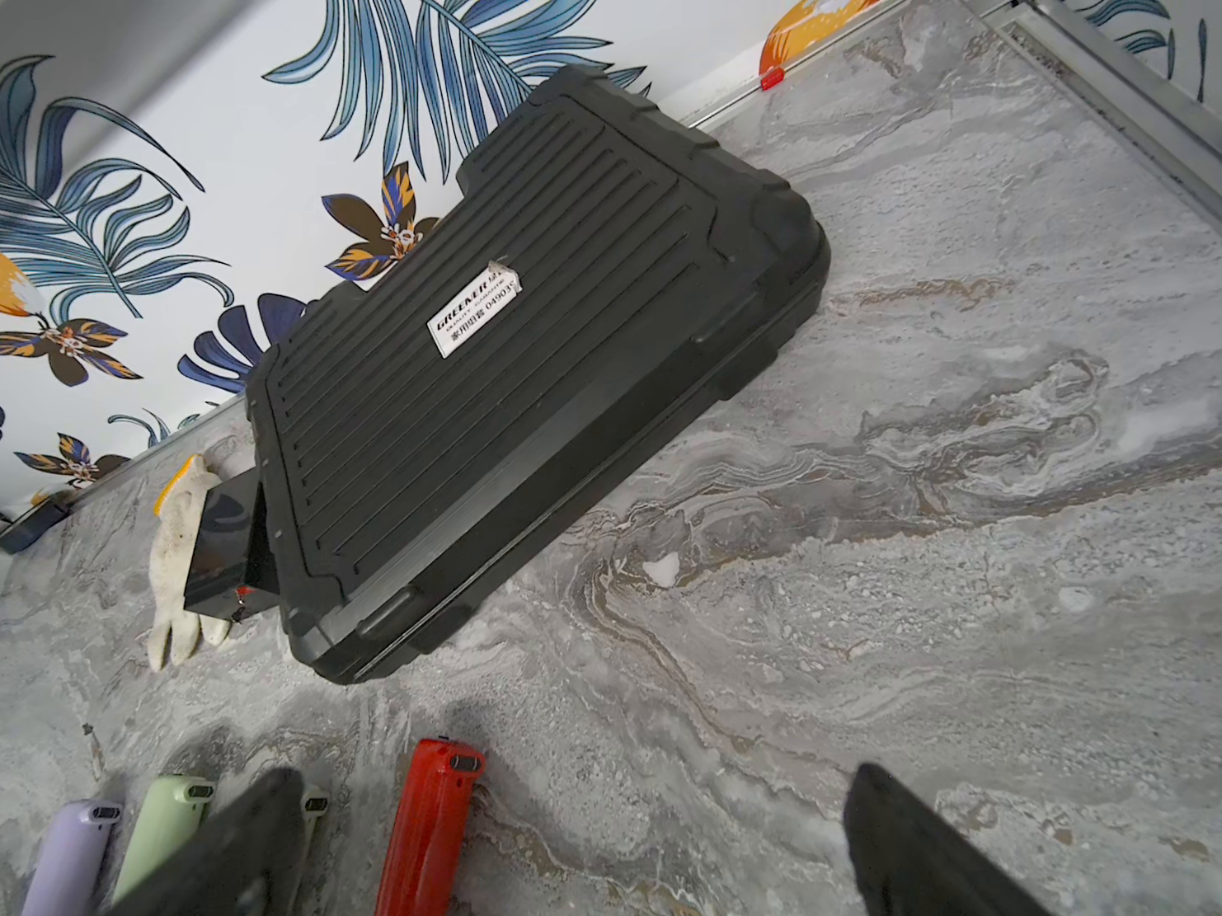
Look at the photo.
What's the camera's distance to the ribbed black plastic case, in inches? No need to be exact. 12 inches
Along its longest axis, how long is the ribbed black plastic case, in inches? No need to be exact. 14 inches
